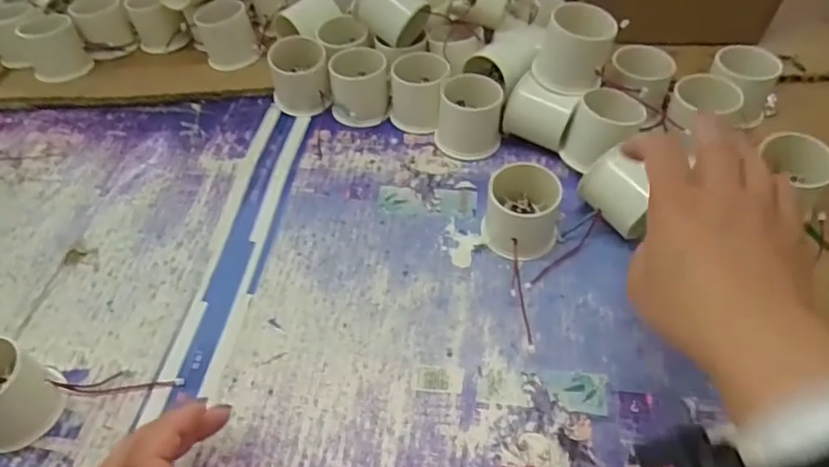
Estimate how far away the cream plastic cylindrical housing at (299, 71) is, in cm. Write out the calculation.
Opposite edges: (299, 35), (299, 117)
Actual span ~ 7.6 cm
Apparent span = 117 - 35 = 82 px
Focal length ~ 580 px
Depth = focal length * actual span / apparent span = 580 * 7.6 / 82 = 53.8 cm
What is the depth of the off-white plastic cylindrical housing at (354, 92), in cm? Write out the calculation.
Opposite edges: (358, 46), (358, 127)
Actual span ~ 7.4 cm
Apparent span = 127 - 46 = 81 px
Depth = focal length * actual span / apparent span = 580 * 7.4 / 81 = 53.0 cm
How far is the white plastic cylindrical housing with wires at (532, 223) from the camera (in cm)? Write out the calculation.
Opposite edges: (522, 162), (522, 261)
Actual span ~ 7.4 cm
Apparent span = 261 - 162 = 99 px
Depth = focal length * actual span / apparent span = 580 * 7.4 / 99 = 43.4 cm
